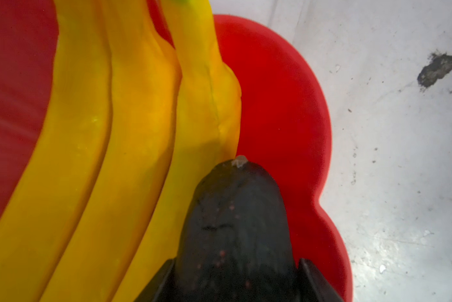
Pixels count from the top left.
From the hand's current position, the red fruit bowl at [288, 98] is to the right.
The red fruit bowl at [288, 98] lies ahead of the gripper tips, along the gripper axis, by 3.6 centimetres.
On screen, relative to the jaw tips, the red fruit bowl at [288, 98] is higher.
